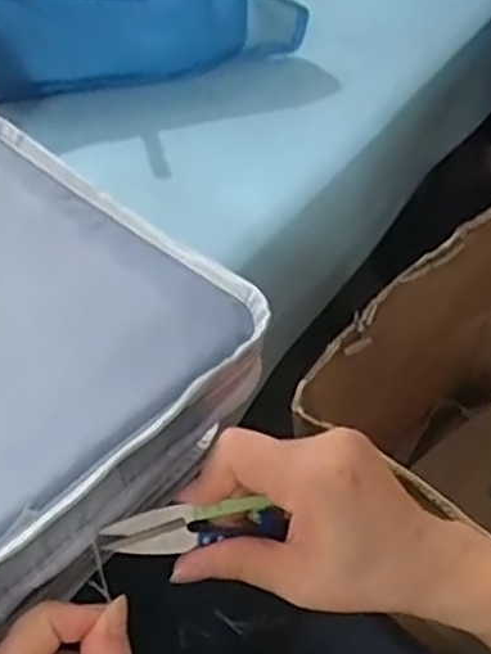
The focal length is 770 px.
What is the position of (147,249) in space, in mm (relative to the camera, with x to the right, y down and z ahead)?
(-46, -35, 383)

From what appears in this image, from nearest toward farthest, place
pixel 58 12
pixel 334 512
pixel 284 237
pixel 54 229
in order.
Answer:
pixel 334 512
pixel 54 229
pixel 284 237
pixel 58 12

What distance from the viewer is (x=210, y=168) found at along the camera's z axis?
2.215 feet

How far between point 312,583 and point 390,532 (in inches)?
1.58

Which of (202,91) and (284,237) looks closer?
(284,237)

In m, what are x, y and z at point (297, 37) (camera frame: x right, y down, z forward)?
(0.049, -0.258, 0.751)

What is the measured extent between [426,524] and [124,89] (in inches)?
20.61

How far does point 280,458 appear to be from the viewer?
1.034ft

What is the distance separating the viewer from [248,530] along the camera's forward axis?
346 mm

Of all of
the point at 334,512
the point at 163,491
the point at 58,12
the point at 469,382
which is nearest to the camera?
the point at 334,512

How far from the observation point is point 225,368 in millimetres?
337

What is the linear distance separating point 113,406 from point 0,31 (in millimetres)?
484

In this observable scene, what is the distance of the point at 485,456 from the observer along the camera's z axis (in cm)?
89.8

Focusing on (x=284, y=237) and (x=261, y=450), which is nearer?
(x=261, y=450)

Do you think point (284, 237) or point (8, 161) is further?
point (284, 237)

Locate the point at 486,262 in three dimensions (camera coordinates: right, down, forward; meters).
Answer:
(0.251, -0.065, 0.807)

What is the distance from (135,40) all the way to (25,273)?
0.402m

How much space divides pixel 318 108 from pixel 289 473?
1.536 ft

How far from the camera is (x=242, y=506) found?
0.341 m

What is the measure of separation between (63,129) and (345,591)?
0.531 m

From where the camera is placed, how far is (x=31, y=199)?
39.7cm

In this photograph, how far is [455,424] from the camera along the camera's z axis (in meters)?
0.918

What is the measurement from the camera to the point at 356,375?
929 millimetres
